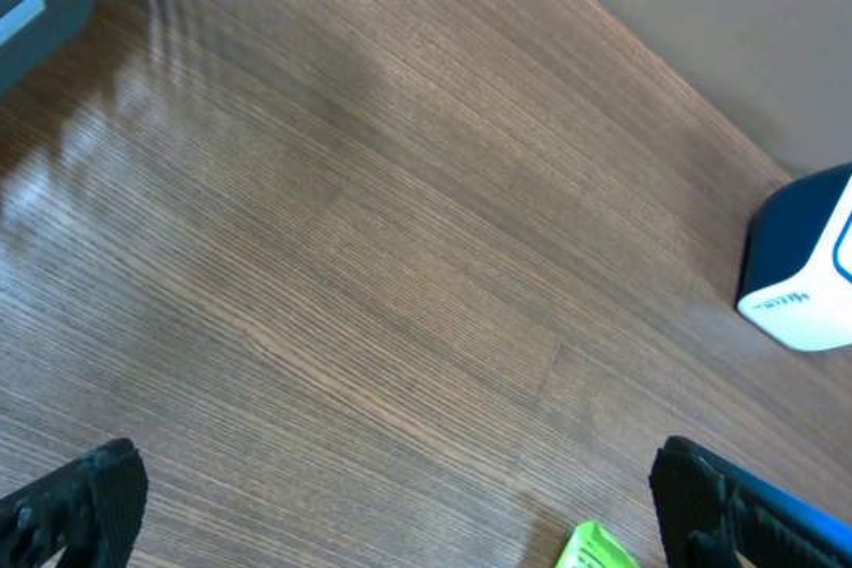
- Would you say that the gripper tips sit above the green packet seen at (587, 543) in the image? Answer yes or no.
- Yes.
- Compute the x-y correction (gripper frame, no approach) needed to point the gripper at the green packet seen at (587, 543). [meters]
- It's 0.100 meters right and 0.170 meters down.
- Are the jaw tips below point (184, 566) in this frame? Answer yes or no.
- No.
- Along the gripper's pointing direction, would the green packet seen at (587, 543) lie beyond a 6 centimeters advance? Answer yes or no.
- yes
